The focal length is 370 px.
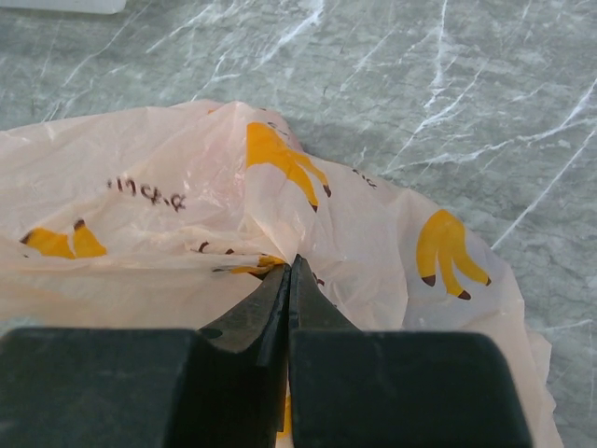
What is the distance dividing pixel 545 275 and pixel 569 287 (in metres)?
0.018

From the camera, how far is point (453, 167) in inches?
11.68

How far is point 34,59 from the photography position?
404 mm

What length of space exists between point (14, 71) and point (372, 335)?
533mm

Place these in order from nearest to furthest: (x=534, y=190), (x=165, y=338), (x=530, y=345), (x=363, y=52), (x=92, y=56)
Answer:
(x=165, y=338)
(x=530, y=345)
(x=534, y=190)
(x=363, y=52)
(x=92, y=56)

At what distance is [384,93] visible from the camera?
0.315 meters

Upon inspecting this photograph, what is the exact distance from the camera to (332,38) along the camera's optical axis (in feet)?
1.086

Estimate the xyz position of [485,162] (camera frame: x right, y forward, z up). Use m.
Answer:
(0.144, 0.292, 0.048)

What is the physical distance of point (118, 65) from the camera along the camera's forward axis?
37.9 centimetres

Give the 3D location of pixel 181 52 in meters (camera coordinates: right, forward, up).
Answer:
(-0.125, 0.364, 0.170)

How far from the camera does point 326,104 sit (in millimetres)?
325

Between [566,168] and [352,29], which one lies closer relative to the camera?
[566,168]

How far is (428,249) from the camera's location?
26.2 cm

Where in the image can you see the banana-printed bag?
(187, 200)

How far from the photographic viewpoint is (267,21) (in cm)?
34.7

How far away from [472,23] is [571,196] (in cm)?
16.3

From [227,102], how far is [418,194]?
19.9cm

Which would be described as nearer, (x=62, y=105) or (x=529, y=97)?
(x=529, y=97)
